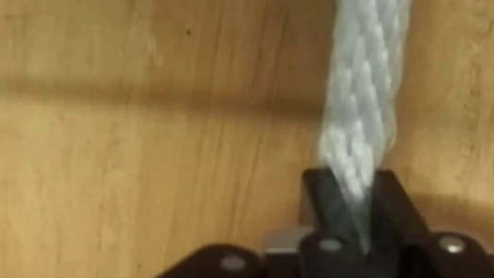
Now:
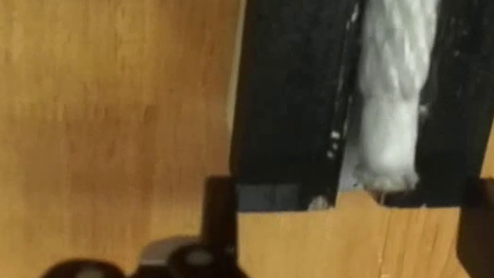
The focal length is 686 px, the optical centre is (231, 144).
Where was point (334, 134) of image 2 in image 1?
moved
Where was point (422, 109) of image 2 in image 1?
moved
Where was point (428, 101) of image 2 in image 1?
moved
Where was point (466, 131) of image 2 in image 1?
moved
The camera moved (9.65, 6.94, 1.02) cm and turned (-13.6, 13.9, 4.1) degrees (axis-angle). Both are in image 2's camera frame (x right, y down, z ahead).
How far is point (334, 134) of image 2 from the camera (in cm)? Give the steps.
Same point in image 1: it moved, so can't triangulate
Depth ≈ 17.6 cm
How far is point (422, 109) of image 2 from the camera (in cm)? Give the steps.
Same point in image 1: it moved, so can't triangulate
Depth ≈ 17.3 cm
